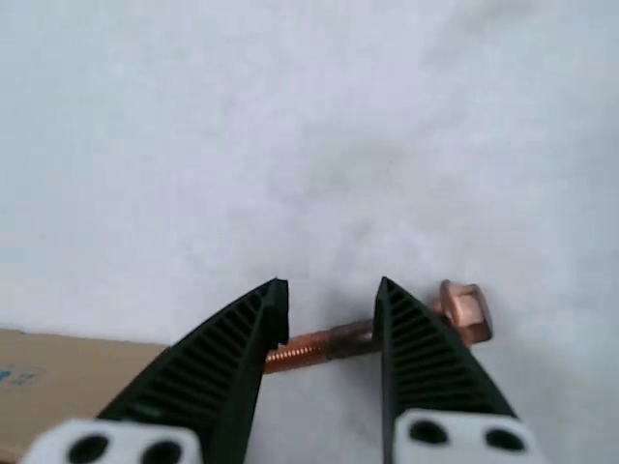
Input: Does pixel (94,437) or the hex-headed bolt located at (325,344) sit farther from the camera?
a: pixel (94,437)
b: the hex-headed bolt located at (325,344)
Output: b
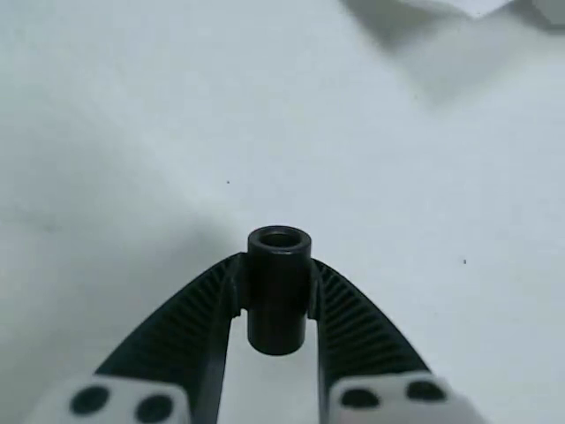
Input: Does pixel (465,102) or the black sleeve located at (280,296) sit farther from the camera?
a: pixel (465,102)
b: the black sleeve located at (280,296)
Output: a
